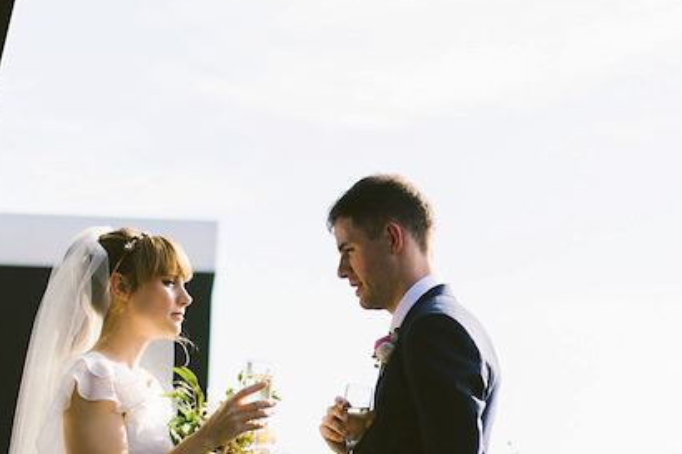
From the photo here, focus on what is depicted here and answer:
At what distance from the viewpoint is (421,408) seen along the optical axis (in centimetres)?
259

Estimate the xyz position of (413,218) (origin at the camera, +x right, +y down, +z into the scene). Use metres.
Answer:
(0.16, -0.02, 2.90)

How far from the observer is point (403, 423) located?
8.77 feet

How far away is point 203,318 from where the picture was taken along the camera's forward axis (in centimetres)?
1283

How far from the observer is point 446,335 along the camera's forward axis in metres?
2.63

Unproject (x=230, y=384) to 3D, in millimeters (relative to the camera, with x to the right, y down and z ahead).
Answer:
(-254, 367, 3190)

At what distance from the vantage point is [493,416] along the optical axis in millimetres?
2841

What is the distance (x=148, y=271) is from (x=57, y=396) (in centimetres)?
35

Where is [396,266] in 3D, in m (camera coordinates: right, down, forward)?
(0.12, 0.08, 2.87)

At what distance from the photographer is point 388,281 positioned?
2874 mm

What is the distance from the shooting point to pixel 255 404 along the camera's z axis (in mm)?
2972

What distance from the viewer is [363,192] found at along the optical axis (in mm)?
2906

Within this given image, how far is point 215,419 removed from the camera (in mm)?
2936
